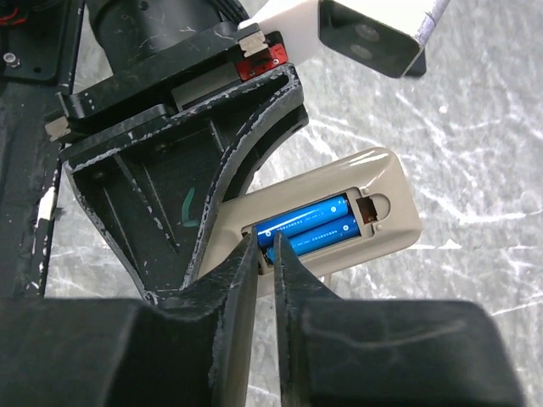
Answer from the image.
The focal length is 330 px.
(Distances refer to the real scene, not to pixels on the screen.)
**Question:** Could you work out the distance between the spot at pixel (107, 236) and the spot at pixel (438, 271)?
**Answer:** 0.354 metres

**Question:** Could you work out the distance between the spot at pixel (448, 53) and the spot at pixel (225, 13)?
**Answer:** 0.428 metres

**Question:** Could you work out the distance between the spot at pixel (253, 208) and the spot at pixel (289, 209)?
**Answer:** 0.017 metres

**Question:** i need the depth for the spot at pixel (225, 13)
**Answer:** 0.141 metres

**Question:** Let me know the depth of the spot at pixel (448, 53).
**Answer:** 0.458 metres

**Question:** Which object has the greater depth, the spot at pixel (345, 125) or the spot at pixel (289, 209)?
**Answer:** the spot at pixel (345, 125)

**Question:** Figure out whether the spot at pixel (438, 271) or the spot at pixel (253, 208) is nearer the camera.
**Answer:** the spot at pixel (253, 208)

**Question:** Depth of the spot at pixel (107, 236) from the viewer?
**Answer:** 0.140 metres

